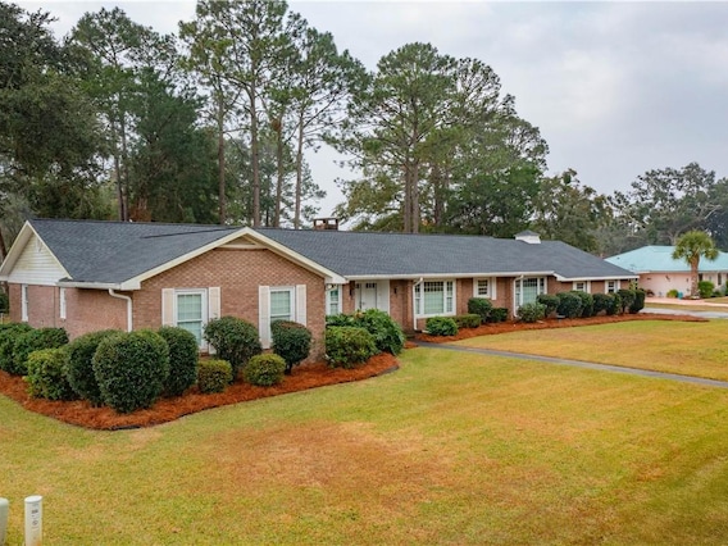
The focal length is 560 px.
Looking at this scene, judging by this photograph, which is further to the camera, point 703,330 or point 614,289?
point 614,289

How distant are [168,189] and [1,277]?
49.3ft

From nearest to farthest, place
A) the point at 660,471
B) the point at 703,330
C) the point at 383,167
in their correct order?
the point at 660,471, the point at 703,330, the point at 383,167

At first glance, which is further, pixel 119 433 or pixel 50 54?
pixel 50 54

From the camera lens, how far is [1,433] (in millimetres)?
9919

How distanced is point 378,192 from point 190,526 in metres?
39.3

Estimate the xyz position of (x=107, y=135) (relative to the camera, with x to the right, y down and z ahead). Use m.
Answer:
(-15.36, -8.23, 33.29)

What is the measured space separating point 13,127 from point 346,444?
21.6 m

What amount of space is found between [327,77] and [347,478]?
30.0 metres

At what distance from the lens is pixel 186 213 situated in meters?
35.3

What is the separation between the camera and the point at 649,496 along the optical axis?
715 cm

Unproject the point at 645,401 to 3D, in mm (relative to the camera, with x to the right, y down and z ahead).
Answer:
(5985, 2742, 12022)

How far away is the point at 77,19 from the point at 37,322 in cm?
2450

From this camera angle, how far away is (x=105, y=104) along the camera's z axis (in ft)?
108

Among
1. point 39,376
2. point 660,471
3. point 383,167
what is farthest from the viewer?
point 383,167

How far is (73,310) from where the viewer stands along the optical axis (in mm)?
15475

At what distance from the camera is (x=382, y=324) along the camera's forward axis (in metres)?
17.9

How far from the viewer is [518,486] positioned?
293 inches

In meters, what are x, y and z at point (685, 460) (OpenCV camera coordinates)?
(4.80, 2.81, 8.45)

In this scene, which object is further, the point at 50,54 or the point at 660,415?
the point at 50,54

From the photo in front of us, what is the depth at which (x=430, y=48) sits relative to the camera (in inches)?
1486

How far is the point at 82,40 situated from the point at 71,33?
857 mm

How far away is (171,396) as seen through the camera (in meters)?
12.0
